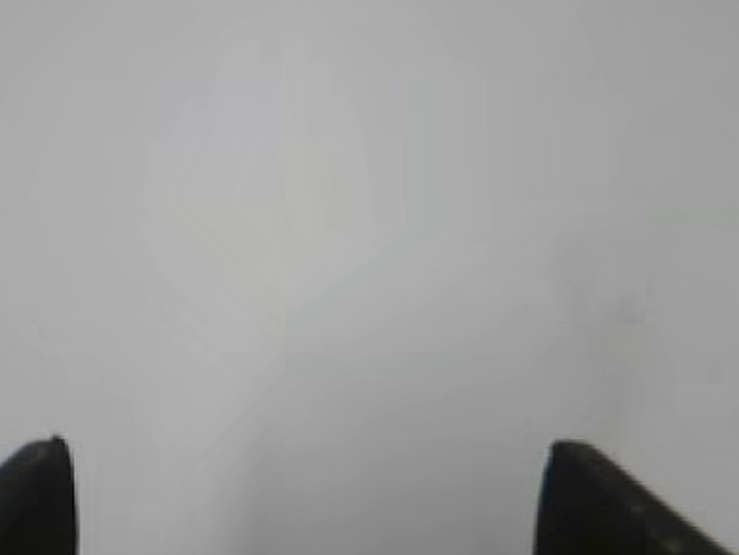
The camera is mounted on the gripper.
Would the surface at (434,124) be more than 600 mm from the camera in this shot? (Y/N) N
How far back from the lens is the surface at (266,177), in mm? 305 mm
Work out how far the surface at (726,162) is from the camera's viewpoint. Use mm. 326 mm
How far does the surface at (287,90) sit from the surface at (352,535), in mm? 146 mm
